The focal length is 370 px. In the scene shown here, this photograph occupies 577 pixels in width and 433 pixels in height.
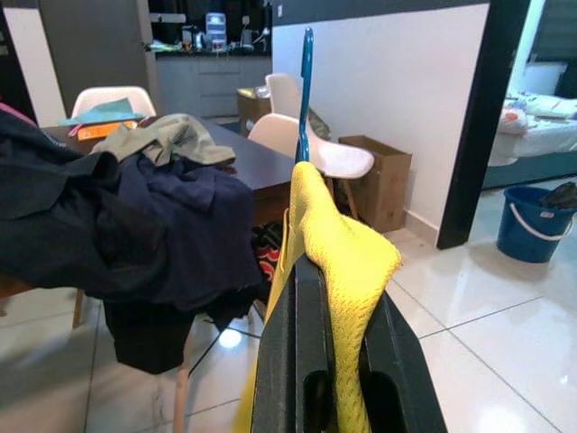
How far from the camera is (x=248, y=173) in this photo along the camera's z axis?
2.030ft

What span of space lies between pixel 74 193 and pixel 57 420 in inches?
32.20

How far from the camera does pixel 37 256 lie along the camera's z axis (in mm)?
388

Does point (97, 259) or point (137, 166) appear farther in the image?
point (137, 166)

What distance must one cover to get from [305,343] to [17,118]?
57.0 cm

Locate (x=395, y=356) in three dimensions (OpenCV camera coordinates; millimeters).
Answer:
(19, 27, 65)

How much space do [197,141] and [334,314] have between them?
601mm

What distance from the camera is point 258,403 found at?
6.1cm

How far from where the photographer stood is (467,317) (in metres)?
1.27

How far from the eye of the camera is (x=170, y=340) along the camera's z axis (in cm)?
72.8

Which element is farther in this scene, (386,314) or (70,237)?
(70,237)

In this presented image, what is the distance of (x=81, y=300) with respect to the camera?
48.34 inches

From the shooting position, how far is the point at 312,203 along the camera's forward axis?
11.5 centimetres

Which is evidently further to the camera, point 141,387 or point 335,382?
point 141,387

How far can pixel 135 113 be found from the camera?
1311 millimetres

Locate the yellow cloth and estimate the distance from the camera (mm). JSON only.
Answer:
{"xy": [339, 253], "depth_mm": 83}

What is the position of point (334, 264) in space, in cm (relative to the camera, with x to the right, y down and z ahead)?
(1.0, 1.3, 8.1)
